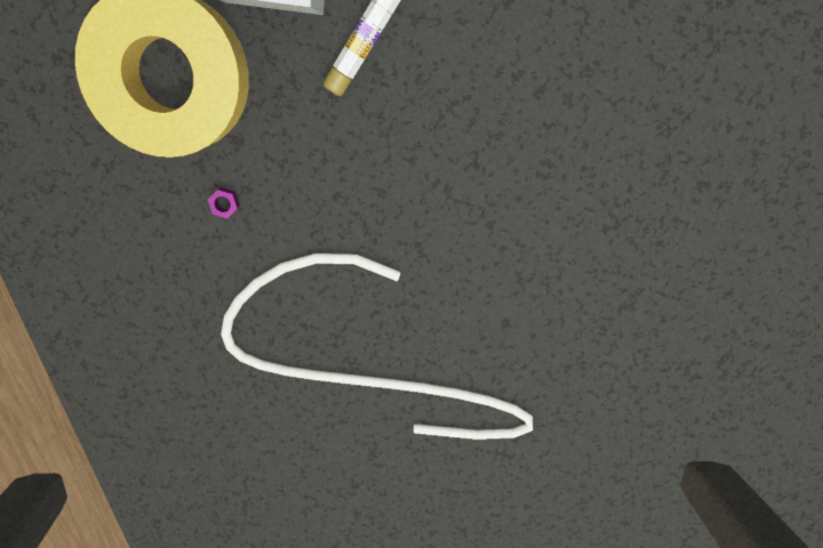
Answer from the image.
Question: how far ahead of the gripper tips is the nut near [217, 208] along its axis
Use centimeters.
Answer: Still 20.6 centimeters.

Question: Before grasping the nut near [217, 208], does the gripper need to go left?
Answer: yes

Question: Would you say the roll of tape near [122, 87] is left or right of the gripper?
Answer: Going by the photo, left.

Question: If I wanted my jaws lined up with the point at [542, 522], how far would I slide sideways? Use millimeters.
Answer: Looks like 107 millimeters to the right.

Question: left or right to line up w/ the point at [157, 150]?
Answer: Left.

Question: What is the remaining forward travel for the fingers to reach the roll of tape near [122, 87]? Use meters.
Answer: 0.194 meters ahead.

